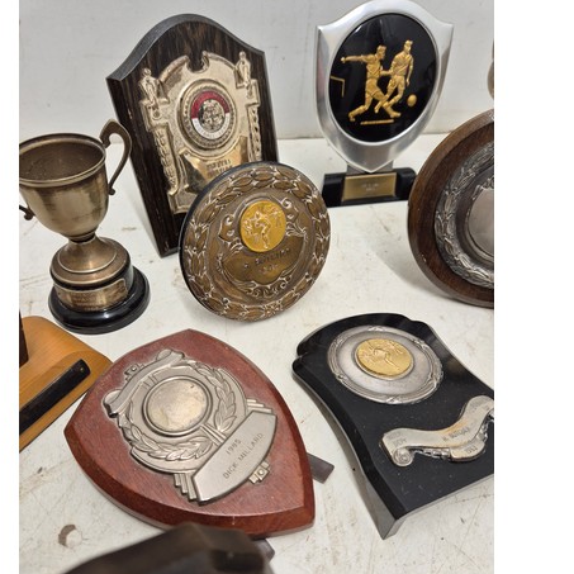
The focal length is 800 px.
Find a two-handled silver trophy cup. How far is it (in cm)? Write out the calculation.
Location: (77, 219)
Edge pixels: (60, 133), (105, 331)
Apparent span = sqrt((105 - 60)**2 + (331 - 133)**2) = 203 px
Real span ~ 12.4 cm
Distance = focal length * real span / apparent span = 800 * 12.4 / 203 = 48.9 cm
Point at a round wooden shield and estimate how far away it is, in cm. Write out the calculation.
Location: (456, 214)
Edge pixels: (454, 295), (464, 123)
Apparent span = sqrt((464 - 454)**2 + (295 - 123)**2) = 172 px
Real span ~ 10.6 cm
Distance = focal length * real span / apparent span = 800 * 10.6 / 172 = 49.3 cm
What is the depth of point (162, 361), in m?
0.44
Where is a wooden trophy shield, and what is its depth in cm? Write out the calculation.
Location: (194, 439)
Edge pixels: (88, 393), (313, 494)
Apparent span = sqrt((313 - 88)**2 + (494 - 393)**2) = 247 px
Real span ~ 12.6 cm
Distance = focal length * real span / apparent span = 800 * 12.6 / 247 = 40.8 cm
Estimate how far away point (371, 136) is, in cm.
56.9
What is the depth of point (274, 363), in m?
0.49
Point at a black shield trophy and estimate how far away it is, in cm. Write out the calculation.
Location: (399, 412)
Edge pixels: (336, 321), (455, 491)
Apparent span = sqrt((455 - 336)**2 + (491 - 321)**2) = 208 px
Real span ~ 11.2 cm
Distance = focal length * real span / apparent span = 800 * 11.2 / 208 = 43.1 cm
